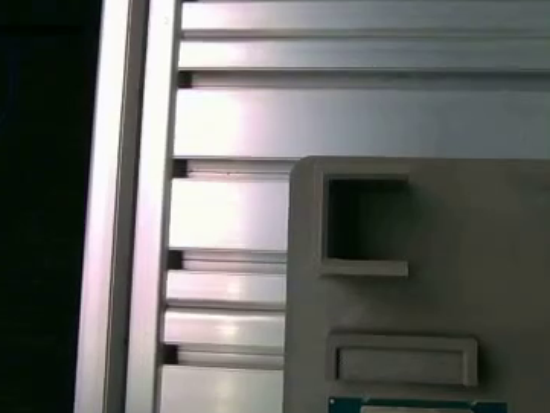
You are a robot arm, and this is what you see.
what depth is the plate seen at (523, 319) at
about 9.0 in
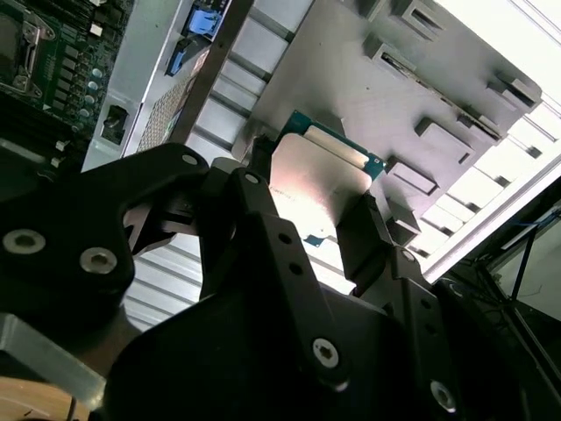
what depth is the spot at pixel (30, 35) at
about 10.9 in
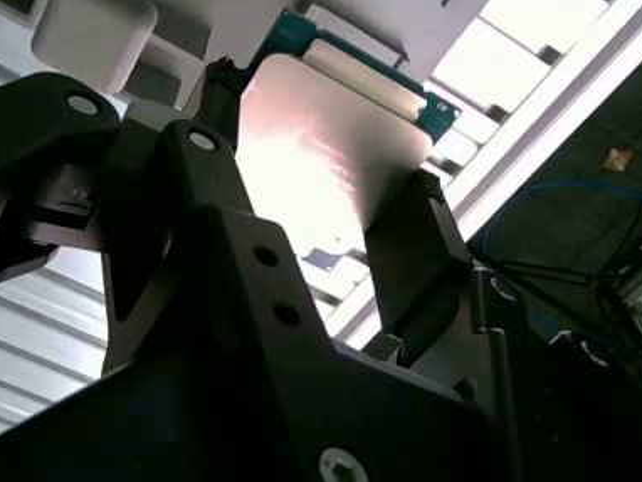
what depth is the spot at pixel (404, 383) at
about 3.5 in
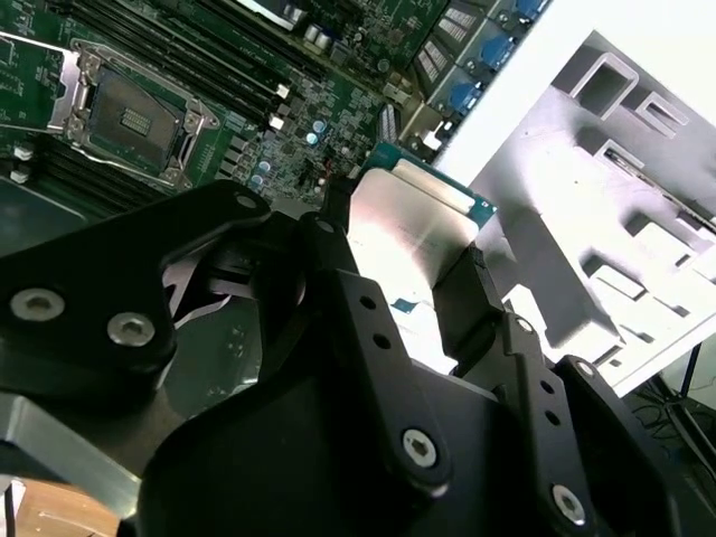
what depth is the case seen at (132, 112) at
about 11.9 in
